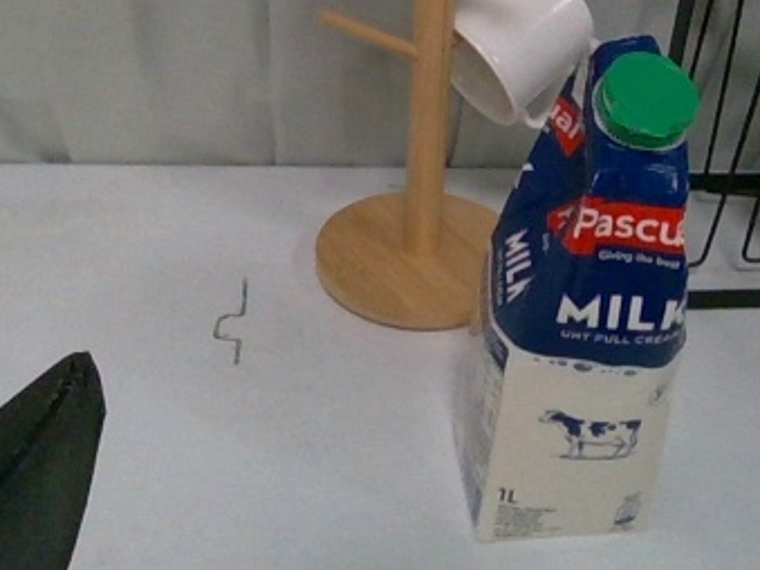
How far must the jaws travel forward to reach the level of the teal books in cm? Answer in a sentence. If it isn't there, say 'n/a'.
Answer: n/a
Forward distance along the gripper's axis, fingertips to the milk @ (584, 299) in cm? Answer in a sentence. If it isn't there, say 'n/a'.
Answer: The approach depth from the fingertips to the milk @ (584, 299) is about 16.5 centimetres.
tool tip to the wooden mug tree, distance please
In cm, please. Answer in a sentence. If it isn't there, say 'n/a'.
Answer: Right now, the wooden mug tree is 37.3 centimetres from the gripper tips.
